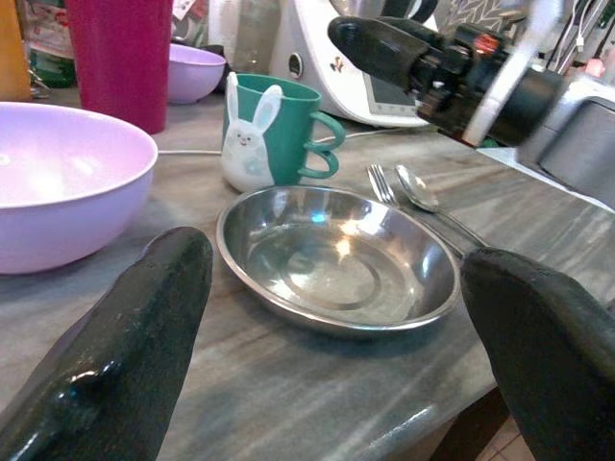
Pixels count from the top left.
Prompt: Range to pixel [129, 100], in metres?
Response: 0.383 metres, roughly.

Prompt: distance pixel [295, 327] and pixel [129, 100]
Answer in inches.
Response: I'd say 11.9 inches.

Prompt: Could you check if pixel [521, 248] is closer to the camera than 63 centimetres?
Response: Yes.

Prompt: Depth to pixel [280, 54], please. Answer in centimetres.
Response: Depth: 65.0 centimetres.

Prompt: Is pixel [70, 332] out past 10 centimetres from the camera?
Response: No.

